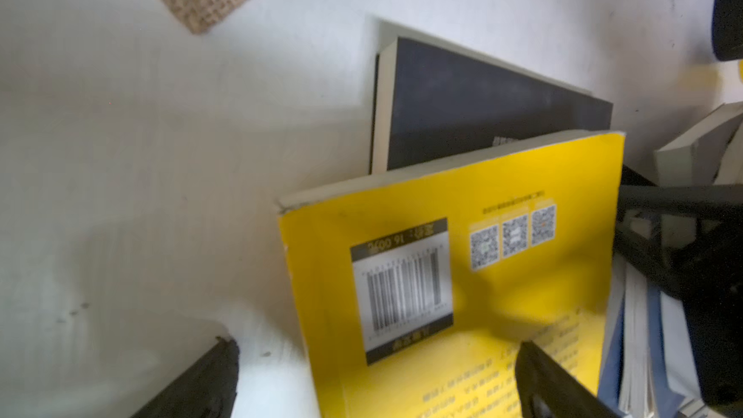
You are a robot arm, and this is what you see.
With a tolerance of 2 in, is the gripper pointed at the navy book?
no
If the gripper moves 5.3 in in the direction it points, is it still short of the navy book, or not?
no
